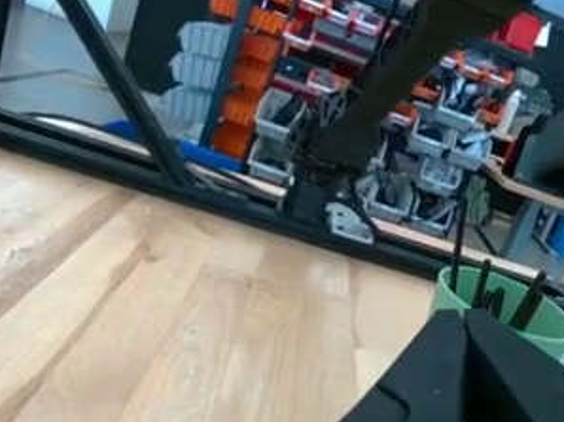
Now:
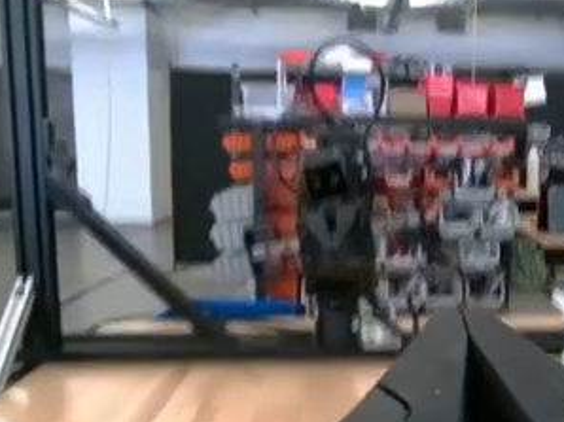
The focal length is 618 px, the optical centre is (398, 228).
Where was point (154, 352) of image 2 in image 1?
[94, 164]
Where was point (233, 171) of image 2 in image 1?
[214, 4]
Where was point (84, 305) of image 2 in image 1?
[15, 90]
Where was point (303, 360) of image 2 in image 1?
[261, 226]
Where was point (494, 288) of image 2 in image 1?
[442, 214]
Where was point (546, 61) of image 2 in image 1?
[558, 8]
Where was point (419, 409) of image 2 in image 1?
on the gripper
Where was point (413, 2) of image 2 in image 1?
out of view
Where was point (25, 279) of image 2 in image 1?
out of view
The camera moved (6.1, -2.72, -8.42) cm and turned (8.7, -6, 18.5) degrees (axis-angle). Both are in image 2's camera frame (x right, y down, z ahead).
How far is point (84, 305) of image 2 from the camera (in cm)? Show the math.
Same point in image 1: (15, 90)
Lens distortion: small
Without the rotation = (15, 90) rotated by (-8.7, 6, -18.5) degrees = (93, 299)
Disparity in x = 93 - 84 = 9 px, too small to triangulate
Estimated depth ≈ 342.7 cm
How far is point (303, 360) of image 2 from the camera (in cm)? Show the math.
Same point in image 1: (261, 226)
Lens distortion: small
Without the rotation = (261, 226) rotated by (-8.7, 6, -18.5) degrees = (346, 352)
Disparity in x = 346 - 303 = 43 px
Pixels from centre = 346 - 398 = -52 px
Depth = (focal length * move right - pixels from centre * move ahead) / disparity = (618 * 6.1 - (-52) * (-8.42)) / 43 = (3769.8 - 437.84) / 43 = 3331.96 / 43 = 77.5 cm
